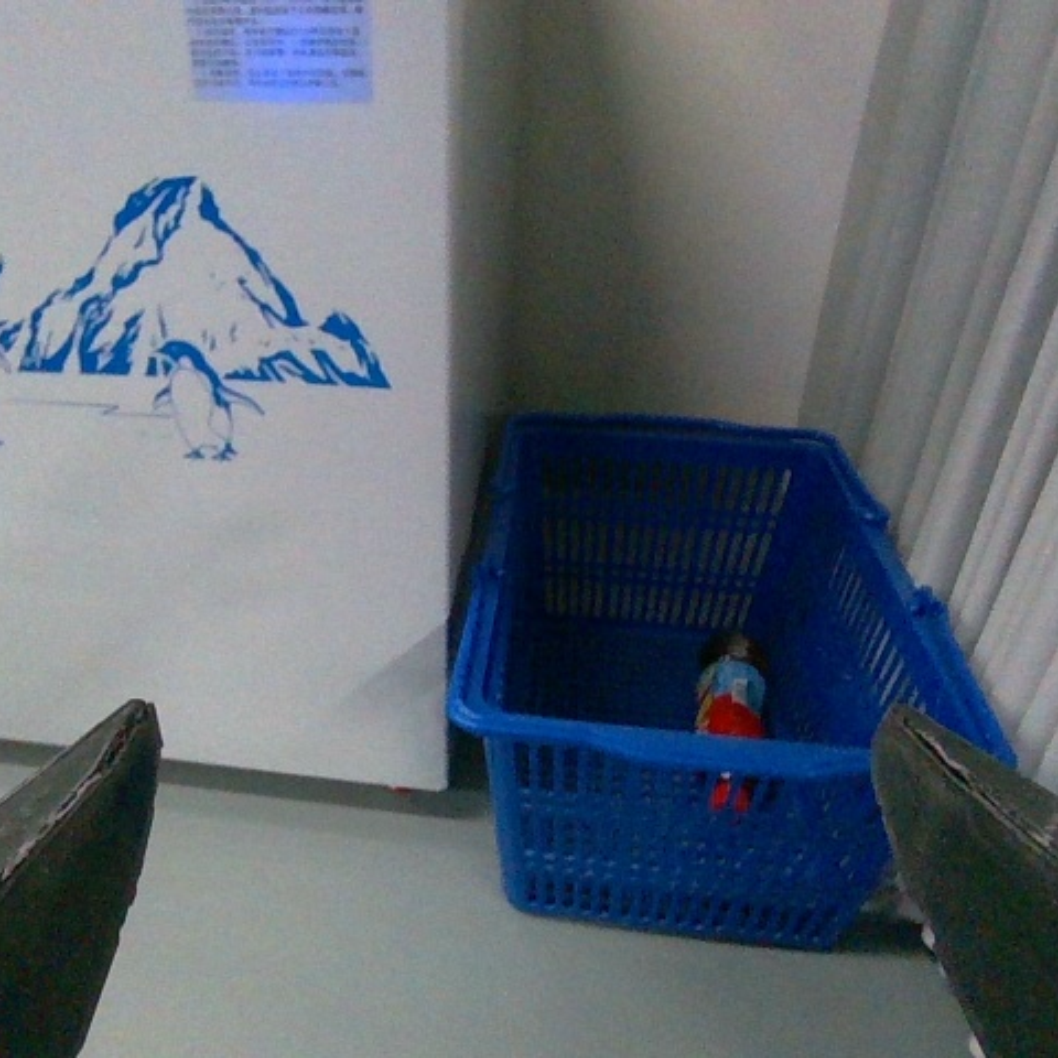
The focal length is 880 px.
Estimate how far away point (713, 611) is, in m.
0.93
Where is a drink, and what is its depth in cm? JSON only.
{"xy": [730, 702], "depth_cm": 78.7}
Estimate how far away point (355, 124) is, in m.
0.48
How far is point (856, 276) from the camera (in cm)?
81.4
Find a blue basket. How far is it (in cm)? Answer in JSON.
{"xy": [704, 884], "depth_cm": 64.1}
